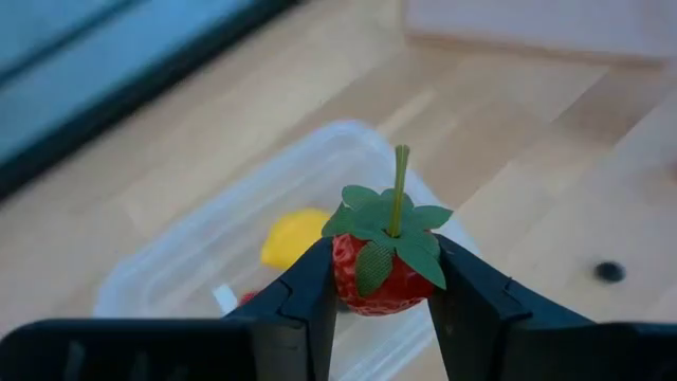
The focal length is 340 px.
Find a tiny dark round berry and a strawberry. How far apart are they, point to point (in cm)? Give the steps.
Tiny dark round berry: pixel (609, 270), depth ≈ 24.8 cm
Strawberry: pixel (388, 274), depth ≈ 8.7 cm
Gap across the image ≈ 18.8 cm
Depth gap = 24.8 - 8.7 = 16.1 cm
Distance = √(gap across the image² + depth gap²) = √(18.8² + 16.1²) = 24.8 cm
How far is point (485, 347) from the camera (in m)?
0.059
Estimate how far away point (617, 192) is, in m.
0.267
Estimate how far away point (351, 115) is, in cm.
29.0
